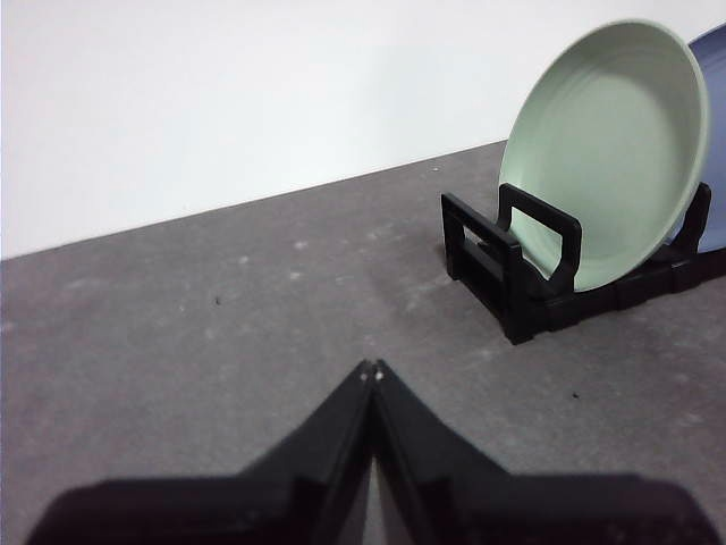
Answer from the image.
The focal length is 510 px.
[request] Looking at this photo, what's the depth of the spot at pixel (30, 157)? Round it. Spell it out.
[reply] sixty-four centimetres
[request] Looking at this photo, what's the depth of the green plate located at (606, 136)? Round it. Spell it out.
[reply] thirty-nine centimetres
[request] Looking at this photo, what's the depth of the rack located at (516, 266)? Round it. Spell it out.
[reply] thirty-four centimetres
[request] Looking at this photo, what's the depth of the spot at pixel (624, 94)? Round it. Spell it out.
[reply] thirty-eight centimetres
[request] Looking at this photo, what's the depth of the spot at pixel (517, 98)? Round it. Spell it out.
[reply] seventy-seven centimetres
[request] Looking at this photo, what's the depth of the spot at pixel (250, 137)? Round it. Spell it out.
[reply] sixty-nine centimetres
